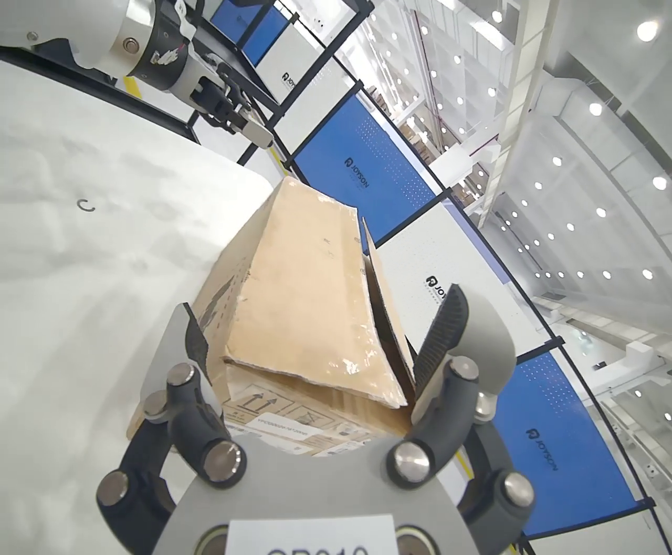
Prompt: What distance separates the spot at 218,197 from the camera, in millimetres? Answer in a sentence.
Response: The range from the camera to the spot at 218,197 is 495 millimetres.

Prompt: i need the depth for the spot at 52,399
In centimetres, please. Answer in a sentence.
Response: In this image, the depth of the spot at 52,399 is roughly 18.2 centimetres.

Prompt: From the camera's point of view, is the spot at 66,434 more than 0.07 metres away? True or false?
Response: true

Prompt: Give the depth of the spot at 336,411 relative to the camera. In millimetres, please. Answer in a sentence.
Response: Relative to the camera, the spot at 336,411 sits at a depth of 176 millimetres.

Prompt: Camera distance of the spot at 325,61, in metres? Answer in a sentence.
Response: The spot at 325,61 is at a depth of 0.688 metres.

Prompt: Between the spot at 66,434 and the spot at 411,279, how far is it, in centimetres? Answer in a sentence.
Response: In the real scene, the spot at 411,279 and the spot at 66,434 are separated by 244.0 centimetres, point to point.

